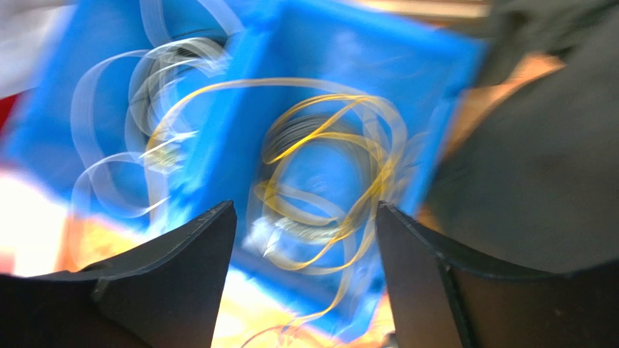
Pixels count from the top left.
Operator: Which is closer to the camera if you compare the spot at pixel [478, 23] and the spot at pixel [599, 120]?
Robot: the spot at pixel [599, 120]
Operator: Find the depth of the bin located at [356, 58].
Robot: 26.3 centimeters
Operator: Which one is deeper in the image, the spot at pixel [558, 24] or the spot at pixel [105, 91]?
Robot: the spot at pixel [105, 91]
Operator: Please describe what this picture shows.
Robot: A blurry view between two black gripper fingers shows blue bins with loops of yellow and whitish cable or cord, with dark material off to the right.
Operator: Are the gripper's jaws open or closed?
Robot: The gripper is open.
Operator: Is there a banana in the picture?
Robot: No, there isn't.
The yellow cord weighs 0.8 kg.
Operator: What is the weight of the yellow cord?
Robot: The yellow cord weighs 0.8 kg.
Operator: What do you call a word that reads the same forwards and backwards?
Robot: A palindrome
